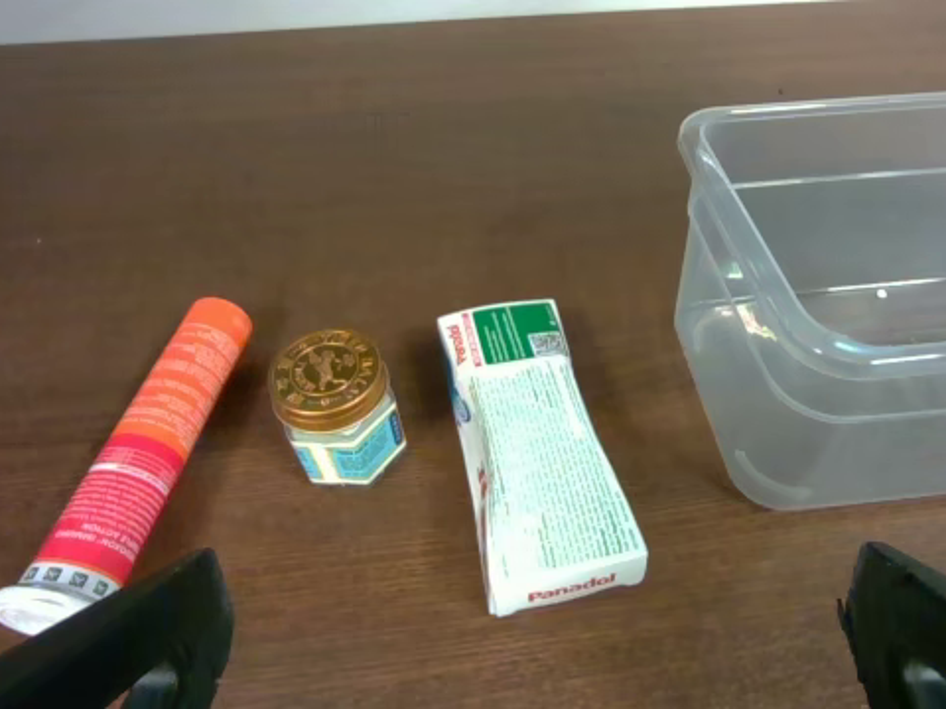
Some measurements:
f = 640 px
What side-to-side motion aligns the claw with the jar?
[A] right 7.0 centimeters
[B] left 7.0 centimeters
B
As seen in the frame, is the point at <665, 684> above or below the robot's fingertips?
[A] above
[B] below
B
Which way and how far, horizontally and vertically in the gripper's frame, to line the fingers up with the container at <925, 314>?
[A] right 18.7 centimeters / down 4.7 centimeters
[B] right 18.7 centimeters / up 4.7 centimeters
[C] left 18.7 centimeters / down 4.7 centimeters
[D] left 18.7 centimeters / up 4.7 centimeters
A
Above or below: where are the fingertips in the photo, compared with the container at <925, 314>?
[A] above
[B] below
B
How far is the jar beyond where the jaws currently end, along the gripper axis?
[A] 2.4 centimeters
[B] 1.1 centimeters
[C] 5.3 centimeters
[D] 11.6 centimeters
D
